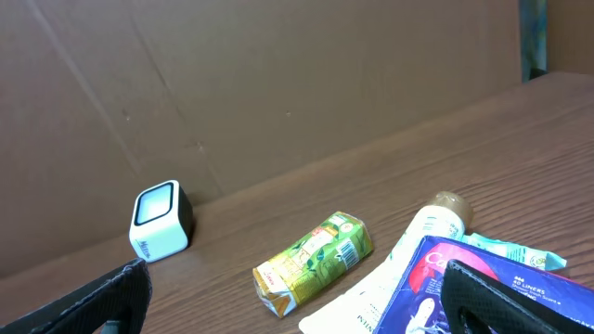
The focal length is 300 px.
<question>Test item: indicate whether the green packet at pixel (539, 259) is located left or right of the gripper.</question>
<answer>Right</answer>
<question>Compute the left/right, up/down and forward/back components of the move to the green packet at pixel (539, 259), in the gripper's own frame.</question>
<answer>Right: 19.5 cm / down: 9.5 cm / forward: 11.5 cm</answer>
